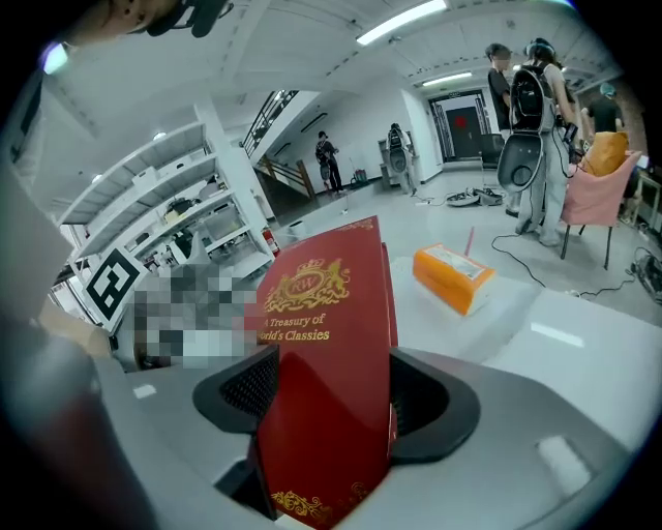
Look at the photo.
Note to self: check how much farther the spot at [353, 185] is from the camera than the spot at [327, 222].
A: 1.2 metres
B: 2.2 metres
A

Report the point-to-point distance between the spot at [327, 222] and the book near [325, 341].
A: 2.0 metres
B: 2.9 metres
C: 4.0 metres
B

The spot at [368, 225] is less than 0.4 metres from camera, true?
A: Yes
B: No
A

